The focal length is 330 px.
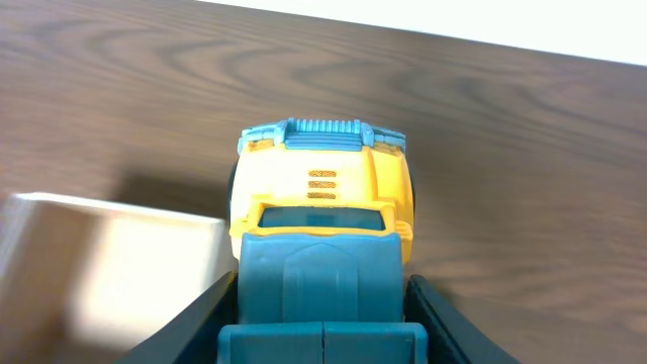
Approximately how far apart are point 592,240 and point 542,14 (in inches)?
10.93

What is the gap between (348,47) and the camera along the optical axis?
18.22 inches

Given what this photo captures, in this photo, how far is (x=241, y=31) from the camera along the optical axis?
474 mm

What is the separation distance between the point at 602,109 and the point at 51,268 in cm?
68.3

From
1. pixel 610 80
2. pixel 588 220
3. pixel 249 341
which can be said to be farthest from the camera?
pixel 610 80

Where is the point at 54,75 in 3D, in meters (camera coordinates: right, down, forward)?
(-0.377, -0.149, 0.459)

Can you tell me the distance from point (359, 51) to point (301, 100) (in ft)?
0.365

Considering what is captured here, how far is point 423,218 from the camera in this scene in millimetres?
391

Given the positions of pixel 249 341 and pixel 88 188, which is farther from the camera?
pixel 88 188

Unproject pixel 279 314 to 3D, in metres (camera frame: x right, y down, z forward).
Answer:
(-0.010, 0.031, 0.076)

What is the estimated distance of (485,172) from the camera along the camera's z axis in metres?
0.406

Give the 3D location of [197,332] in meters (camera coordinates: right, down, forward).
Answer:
(-0.023, 0.028, 0.061)

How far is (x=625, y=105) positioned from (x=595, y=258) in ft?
0.699

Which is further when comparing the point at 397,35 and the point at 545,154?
the point at 397,35

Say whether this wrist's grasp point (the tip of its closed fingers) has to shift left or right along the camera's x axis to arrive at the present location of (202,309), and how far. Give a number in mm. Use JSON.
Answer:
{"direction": "left", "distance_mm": 25}

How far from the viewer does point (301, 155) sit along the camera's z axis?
93 millimetres

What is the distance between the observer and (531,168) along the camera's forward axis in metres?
0.406

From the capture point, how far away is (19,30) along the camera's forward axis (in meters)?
0.483

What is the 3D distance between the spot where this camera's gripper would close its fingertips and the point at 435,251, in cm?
31.8

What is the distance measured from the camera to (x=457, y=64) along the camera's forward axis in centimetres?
45.1

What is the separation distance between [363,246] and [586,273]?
42.1cm

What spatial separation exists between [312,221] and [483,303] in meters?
0.354

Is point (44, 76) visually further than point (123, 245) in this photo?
Yes

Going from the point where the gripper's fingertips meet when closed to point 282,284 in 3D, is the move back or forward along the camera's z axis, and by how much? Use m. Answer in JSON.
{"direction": "back", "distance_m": 0.018}

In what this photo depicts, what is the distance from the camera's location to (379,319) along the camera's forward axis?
76 mm

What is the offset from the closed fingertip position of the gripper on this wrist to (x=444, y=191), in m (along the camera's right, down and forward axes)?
(0.151, -0.021, 0.305)

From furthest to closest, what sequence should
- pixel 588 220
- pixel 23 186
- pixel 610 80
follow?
pixel 610 80, pixel 23 186, pixel 588 220
